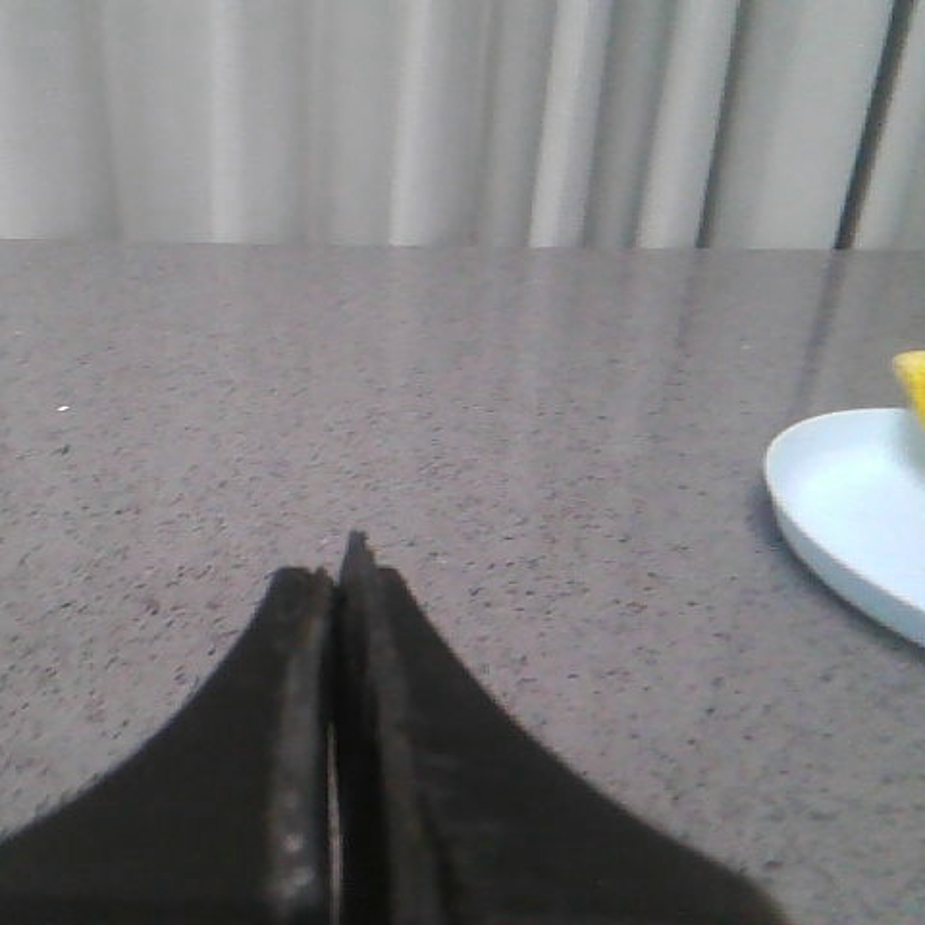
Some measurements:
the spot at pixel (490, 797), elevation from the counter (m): 0.143
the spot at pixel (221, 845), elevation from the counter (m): 0.146
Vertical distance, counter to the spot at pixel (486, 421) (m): 0.000
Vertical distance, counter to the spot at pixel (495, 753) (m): 0.141
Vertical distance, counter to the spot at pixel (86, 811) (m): 0.144
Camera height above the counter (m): 0.199
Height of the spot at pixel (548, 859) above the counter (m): 0.146
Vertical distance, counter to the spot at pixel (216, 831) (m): 0.145
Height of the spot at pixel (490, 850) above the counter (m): 0.145
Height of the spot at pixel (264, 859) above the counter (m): 0.146
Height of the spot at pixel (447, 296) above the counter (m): 0.000
